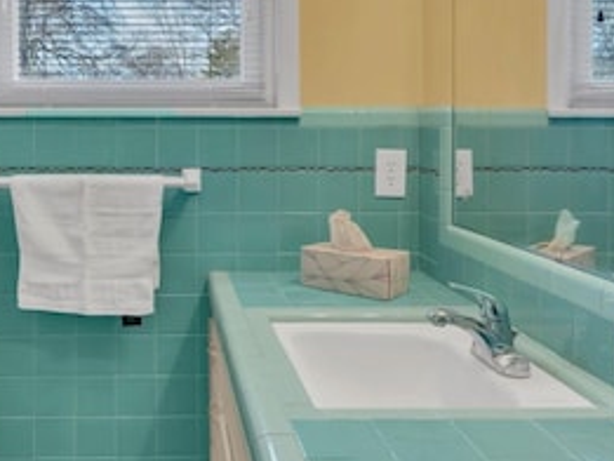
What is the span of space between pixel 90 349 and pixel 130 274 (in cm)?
27

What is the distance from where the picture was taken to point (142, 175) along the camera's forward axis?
206cm

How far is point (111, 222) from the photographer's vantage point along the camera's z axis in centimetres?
201

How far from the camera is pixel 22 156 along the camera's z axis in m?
2.05

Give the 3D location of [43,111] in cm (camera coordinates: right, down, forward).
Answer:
(-67, -30, 203)

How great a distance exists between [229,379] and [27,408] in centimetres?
89

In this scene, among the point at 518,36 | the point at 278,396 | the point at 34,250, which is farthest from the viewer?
the point at 34,250

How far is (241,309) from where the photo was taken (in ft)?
5.72

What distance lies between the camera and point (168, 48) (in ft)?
6.91

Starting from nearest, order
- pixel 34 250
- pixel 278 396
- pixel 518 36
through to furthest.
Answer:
pixel 278 396, pixel 518 36, pixel 34 250

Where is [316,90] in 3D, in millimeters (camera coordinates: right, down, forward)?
(21, -368, 2141)

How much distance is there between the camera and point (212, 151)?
212 cm

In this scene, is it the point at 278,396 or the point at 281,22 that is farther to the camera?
the point at 281,22

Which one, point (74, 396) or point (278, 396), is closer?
point (278, 396)

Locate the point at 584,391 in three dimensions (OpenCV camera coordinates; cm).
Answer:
(41, 23, 130)

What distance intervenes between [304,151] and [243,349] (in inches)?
32.9

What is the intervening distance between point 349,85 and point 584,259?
36.4 inches

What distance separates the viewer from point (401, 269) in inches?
75.1

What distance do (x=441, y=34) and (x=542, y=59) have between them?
0.57 meters

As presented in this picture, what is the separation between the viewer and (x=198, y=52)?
2120mm

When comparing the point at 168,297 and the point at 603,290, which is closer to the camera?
the point at 603,290

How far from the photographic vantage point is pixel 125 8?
2.07 meters

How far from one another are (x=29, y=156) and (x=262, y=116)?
609 mm
